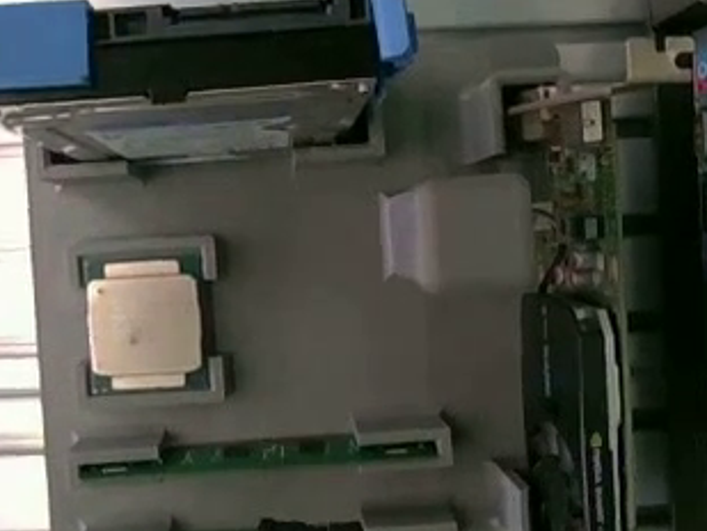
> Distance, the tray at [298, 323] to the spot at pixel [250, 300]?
~0.8 inches
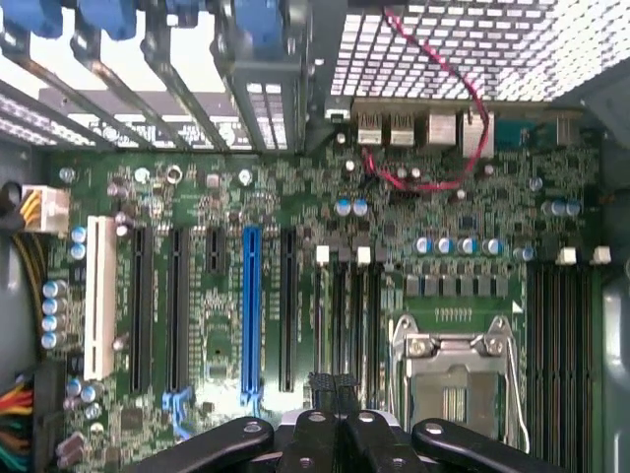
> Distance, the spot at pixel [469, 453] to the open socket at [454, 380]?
~5.9 inches
